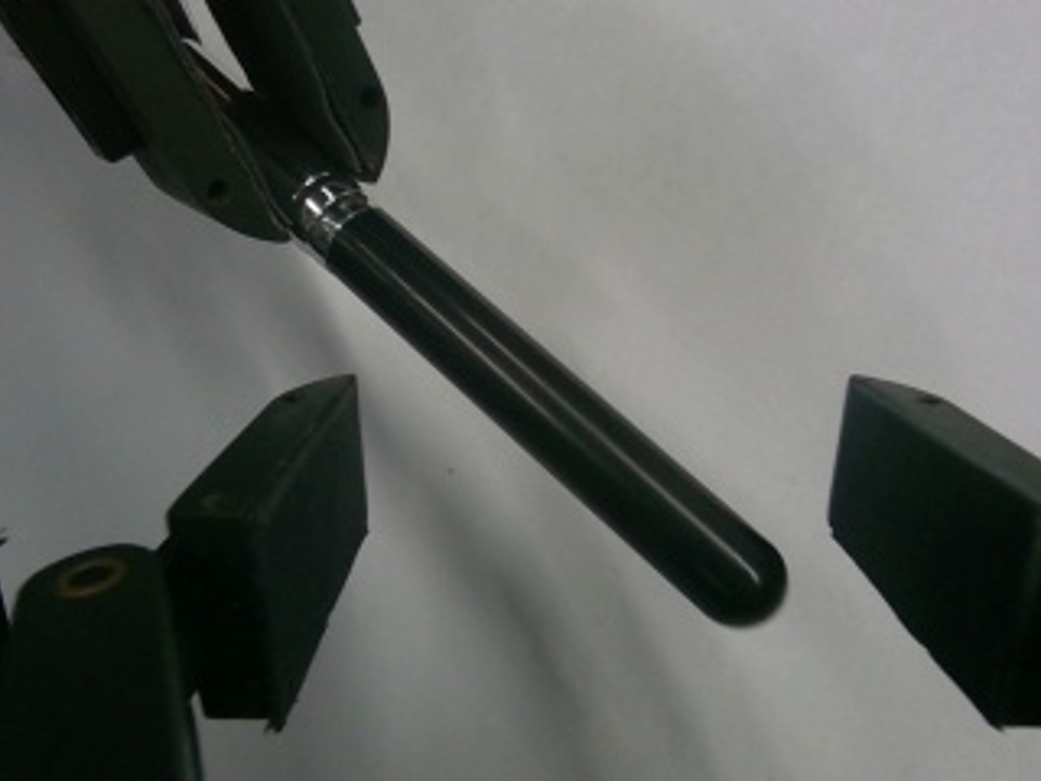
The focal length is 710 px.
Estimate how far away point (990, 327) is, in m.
0.17
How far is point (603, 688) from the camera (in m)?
0.14
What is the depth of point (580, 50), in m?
0.18
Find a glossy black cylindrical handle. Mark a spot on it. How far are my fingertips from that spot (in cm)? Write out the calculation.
Where the fingertips would meet: at (588, 431), depth ≈ 11.2 cm
Glossy black cylindrical handle: at (723, 564), depth ≈ 8.5 cm
Ahead = object depth - fingertip depth = 8.5 - 11.2 = -2.7 cm
Right of the fingertips ≈ 1.4 cm
Down from the fingertips ≈ 1.5 cm
Total distance = sqrt(ahead^2 + right^2 + down^2) = sqrt((-2.7)^2 + 1.4^2 + 1.5^2) = 3.4 cm
